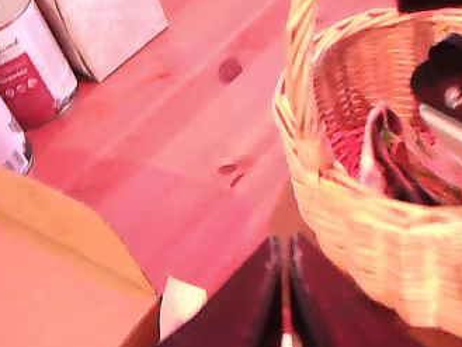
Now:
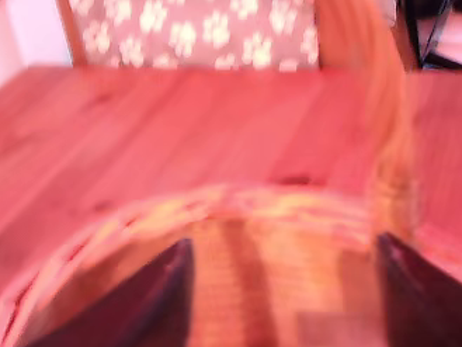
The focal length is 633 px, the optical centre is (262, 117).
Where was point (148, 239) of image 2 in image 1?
[380, 26]
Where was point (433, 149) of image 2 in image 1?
out of view
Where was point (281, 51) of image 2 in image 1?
out of view
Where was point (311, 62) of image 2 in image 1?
out of view
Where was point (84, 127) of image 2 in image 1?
out of view
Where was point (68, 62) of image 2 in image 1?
out of view
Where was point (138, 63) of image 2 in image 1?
out of view
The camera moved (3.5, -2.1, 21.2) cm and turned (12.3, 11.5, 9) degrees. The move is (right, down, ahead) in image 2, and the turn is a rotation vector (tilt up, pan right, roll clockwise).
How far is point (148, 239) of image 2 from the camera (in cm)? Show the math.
Match in image 1: (380, 26)
Lens distortion: small
Without the rotation = (380, 26) rotated by (-12.3, -11.5, -9) degrees = (246, 156)
Shift in x = 246 - 148 = 98 px
Pixels from centre = 246 - 262 = -16 px
Depth = (focal length × move right - pixels from centre × move ahead) / shift = (633 × 3.5 - (-16) × 21.2) / 98 = (2215.5 - (-339.2)) / 98 = 2554.7 / 98 = 26.1 cm
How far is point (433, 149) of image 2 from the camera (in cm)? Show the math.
Match in image 1: out of view, so can't triangulate
Estimated depth ≈ 44.7 cm
